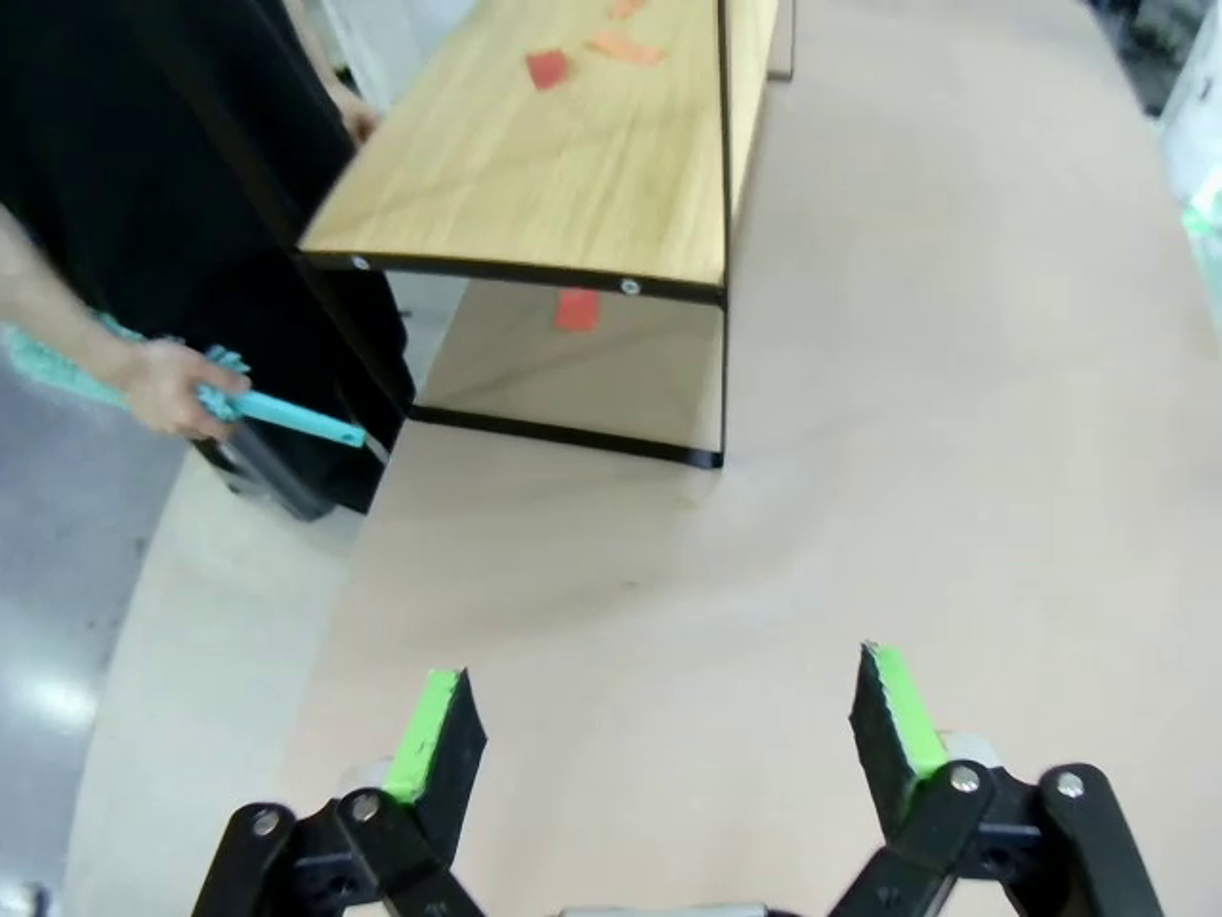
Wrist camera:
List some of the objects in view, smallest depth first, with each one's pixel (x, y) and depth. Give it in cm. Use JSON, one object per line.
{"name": "wooden shelf", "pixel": [520, 142], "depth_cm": 31.1}
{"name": "red paper piece", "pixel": [547, 69], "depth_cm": 33.8}
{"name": "orange paper piece", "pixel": [611, 42], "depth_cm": 34.5}
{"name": "red paper piece", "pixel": [577, 308], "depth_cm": 46.5}

